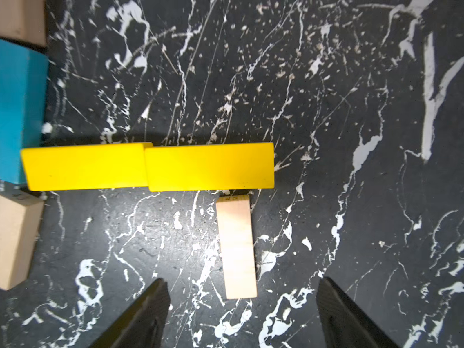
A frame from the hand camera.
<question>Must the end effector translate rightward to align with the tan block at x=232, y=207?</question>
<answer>No</answer>
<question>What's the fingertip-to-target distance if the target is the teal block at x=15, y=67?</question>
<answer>Approx. 19.6 cm</answer>
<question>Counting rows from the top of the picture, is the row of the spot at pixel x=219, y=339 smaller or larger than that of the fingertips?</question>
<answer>Larger</answer>
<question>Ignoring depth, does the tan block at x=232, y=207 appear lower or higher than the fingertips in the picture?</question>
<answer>Higher</answer>
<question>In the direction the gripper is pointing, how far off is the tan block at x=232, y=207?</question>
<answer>Approx. 5.6 cm</answer>
